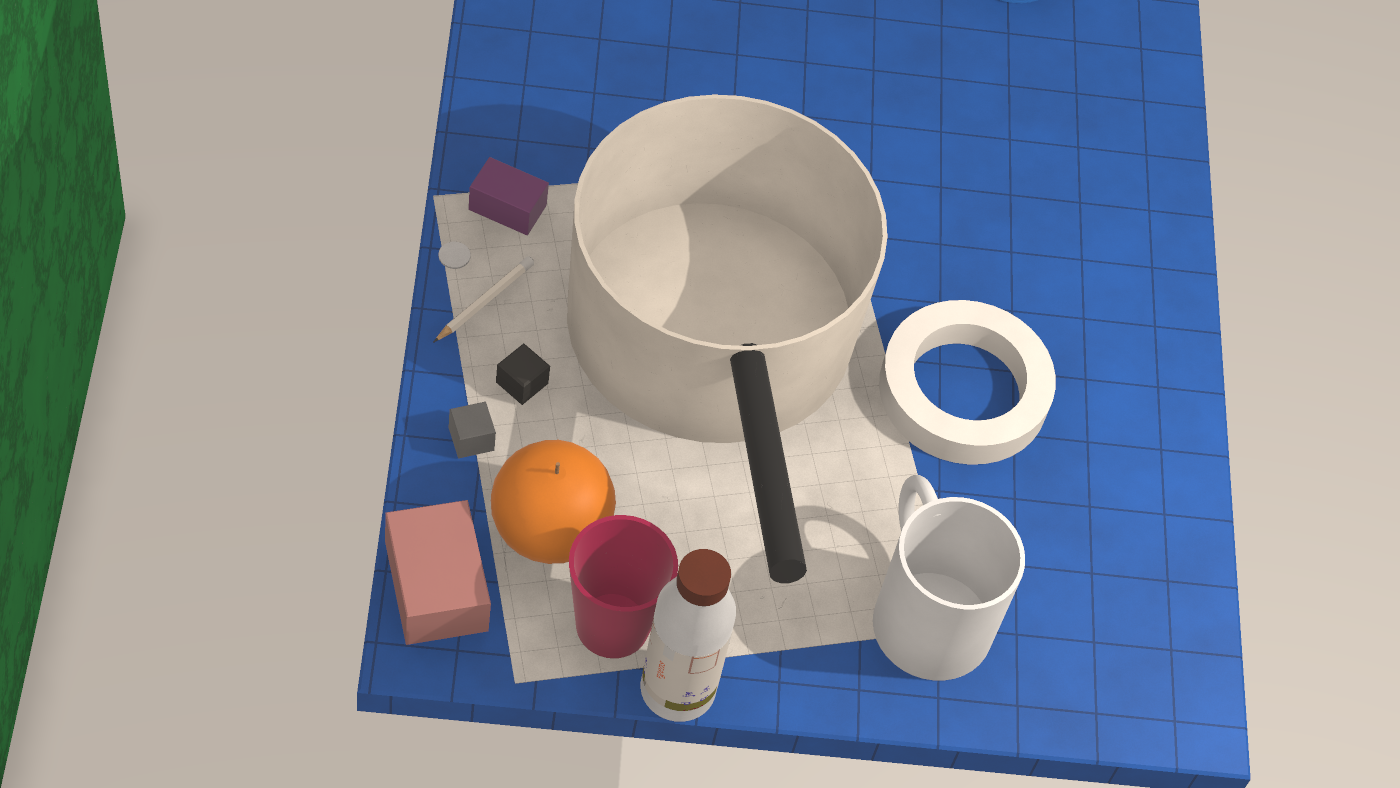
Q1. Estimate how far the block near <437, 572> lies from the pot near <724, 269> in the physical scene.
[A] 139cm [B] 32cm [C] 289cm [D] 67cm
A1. [B] 32cm

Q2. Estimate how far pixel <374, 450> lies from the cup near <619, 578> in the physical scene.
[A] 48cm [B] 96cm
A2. [B] 96cm

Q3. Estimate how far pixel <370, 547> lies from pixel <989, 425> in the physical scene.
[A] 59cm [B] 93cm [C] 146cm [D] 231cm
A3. [B] 93cm

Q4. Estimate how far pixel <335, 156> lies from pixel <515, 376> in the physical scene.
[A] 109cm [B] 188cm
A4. [A] 109cm

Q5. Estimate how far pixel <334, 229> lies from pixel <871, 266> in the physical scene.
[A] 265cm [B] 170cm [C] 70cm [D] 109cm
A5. [D] 109cm

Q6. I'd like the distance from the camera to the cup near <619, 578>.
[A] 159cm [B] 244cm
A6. [A] 159cm

